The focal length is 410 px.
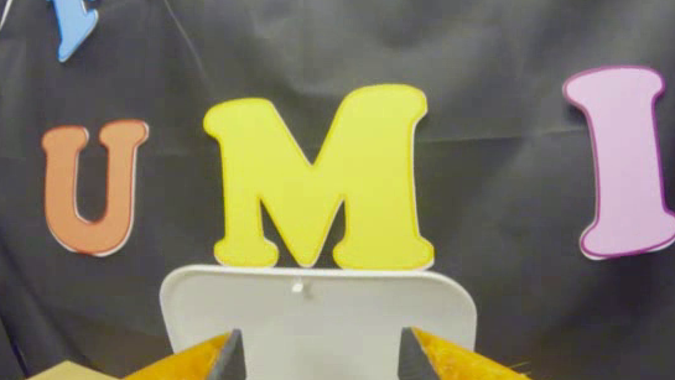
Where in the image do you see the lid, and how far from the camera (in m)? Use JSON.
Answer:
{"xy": [317, 339], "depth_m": 0.213}

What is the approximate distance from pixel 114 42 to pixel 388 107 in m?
0.605

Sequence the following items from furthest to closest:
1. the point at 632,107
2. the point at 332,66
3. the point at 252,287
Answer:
the point at 332,66 > the point at 632,107 > the point at 252,287

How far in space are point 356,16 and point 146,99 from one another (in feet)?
1.385

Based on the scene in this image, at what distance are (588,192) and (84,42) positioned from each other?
103.8 cm

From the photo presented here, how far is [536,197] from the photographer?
50.2 centimetres

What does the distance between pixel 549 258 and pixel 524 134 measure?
0.203m

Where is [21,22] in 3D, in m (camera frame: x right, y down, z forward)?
(-0.914, -0.525, 0.755)

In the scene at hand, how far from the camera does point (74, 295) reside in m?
0.699

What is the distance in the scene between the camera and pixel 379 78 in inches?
22.35

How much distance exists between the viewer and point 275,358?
0.731 feet

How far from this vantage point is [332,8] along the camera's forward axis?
59.1 centimetres

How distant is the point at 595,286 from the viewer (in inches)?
18.69

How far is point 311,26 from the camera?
0.598 metres

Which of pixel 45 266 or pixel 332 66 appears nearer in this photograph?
pixel 332 66

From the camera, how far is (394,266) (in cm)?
56.9

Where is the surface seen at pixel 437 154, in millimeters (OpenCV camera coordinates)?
(143, -56, 546)

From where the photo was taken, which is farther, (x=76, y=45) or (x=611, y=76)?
(x=76, y=45)
